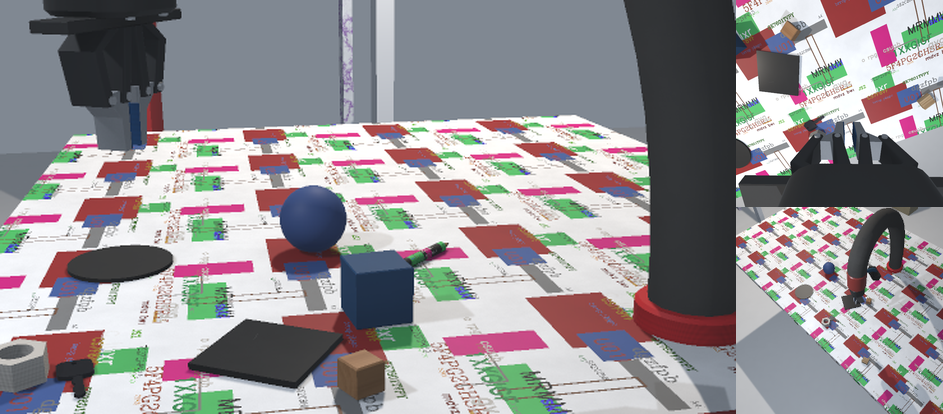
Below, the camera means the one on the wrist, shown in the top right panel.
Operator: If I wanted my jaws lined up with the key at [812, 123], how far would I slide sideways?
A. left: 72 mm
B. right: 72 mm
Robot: A
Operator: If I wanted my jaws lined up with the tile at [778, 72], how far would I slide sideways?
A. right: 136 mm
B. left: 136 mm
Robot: B
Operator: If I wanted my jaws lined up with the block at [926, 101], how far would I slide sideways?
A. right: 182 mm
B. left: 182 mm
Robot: A
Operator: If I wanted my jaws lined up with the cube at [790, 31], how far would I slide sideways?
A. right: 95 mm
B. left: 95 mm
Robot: B
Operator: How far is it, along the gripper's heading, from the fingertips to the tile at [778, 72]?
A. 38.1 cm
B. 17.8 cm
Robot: B
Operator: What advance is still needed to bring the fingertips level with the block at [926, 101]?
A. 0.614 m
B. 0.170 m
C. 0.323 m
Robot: B
